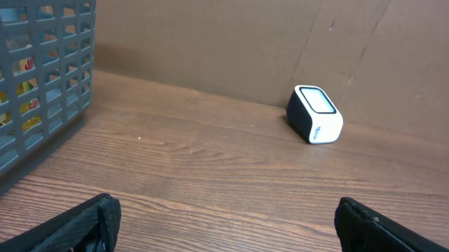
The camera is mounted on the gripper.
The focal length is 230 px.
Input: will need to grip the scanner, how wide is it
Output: 140 millimetres
